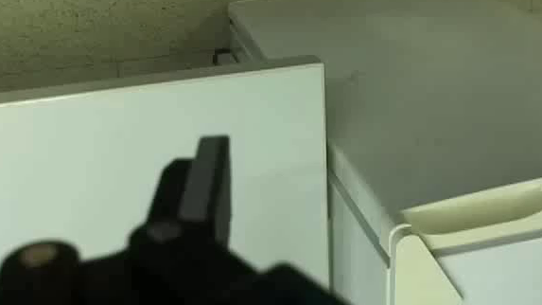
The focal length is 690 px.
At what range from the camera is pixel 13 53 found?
4.541 ft

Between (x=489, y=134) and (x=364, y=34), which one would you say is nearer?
(x=489, y=134)

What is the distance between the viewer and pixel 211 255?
0.374 ft

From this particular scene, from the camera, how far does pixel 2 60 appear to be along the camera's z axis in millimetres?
1386

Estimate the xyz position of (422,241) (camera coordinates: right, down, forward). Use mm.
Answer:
(142, 82, 656)

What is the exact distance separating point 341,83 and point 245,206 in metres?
0.260

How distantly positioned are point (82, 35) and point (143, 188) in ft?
2.424

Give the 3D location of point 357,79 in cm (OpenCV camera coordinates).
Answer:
(12.2, -10.4, 97.2)

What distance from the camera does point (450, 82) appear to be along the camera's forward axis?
0.931 meters

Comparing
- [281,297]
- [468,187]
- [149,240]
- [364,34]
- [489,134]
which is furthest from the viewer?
[364,34]

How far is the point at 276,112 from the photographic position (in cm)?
74.8

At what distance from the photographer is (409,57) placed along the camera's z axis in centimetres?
103.4

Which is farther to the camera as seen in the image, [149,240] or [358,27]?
[358,27]

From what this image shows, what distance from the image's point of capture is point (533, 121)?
2.646 ft

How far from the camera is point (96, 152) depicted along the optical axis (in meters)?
0.725

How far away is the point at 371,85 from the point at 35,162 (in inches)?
17.82

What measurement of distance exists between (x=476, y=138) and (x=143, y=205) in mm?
376

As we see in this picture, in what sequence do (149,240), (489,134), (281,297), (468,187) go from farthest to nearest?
(489,134), (468,187), (149,240), (281,297)

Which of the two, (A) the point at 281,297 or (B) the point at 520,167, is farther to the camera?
(B) the point at 520,167

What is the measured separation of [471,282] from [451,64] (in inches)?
15.92

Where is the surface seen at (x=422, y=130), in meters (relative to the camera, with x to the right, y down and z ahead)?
(0.178, -0.026, 0.810)

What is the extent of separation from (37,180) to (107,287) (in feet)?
2.121

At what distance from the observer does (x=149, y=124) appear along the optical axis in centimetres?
72.3
